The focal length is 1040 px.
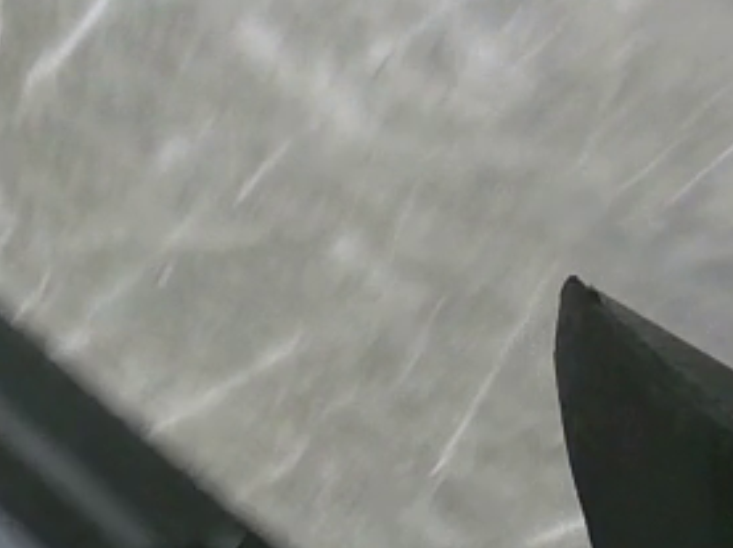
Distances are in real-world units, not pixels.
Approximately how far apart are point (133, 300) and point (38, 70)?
0.089m

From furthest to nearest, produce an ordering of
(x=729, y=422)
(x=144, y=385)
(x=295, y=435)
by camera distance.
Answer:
(x=144, y=385) → (x=295, y=435) → (x=729, y=422)

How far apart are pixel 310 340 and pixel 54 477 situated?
6.63 inches

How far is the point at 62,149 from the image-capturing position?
362 millimetres

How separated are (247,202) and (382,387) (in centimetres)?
7.3

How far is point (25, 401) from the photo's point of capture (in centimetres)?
43.6

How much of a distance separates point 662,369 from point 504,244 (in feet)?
0.592

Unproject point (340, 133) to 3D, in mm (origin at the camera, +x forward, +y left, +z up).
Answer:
(301, 8, 41)

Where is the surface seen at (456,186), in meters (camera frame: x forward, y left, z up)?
(0.289, -0.025, 0.024)

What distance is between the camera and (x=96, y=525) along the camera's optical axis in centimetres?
44.5

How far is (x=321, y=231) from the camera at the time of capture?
12.61 inches

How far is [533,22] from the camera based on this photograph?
10.14 inches

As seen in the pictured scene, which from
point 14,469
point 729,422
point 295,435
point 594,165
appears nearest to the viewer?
point 729,422

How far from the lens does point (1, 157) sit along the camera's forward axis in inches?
14.99

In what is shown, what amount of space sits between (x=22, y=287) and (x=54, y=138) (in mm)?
74

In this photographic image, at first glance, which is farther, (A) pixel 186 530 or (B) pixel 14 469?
(B) pixel 14 469

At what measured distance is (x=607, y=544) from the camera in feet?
0.427

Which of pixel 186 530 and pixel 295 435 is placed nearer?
pixel 295 435

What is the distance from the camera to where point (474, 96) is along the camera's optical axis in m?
0.275

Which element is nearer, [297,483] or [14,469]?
[297,483]

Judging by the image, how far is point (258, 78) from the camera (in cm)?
30.6

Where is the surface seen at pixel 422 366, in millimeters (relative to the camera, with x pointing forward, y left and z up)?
(324, -16, -28)

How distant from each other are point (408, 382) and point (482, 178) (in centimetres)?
7.6
